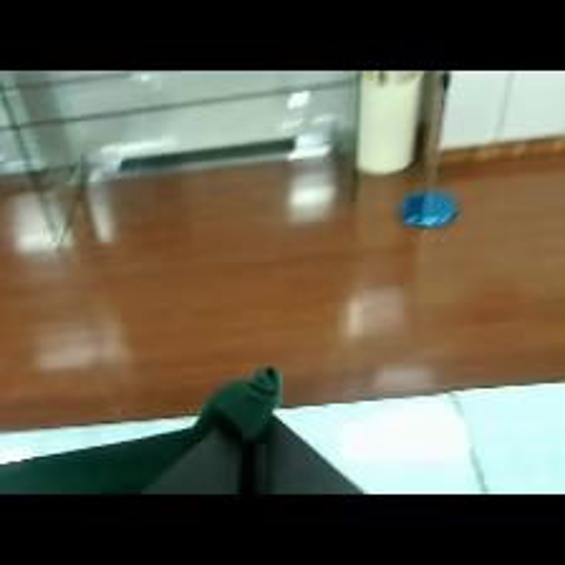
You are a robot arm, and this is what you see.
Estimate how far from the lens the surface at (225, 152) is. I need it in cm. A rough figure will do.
Roughly 191 centimeters from the viewpoint.

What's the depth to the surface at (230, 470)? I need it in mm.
Its depth is about 148 millimeters.

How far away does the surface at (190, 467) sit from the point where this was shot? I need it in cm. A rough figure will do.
14 centimeters from the camera.

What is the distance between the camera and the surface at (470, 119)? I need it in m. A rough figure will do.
The camera is 1.80 meters from the surface at (470, 119).

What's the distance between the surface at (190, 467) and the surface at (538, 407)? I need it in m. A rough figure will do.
I get 0.74 meters.

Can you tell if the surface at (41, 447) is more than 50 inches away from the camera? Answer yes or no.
no

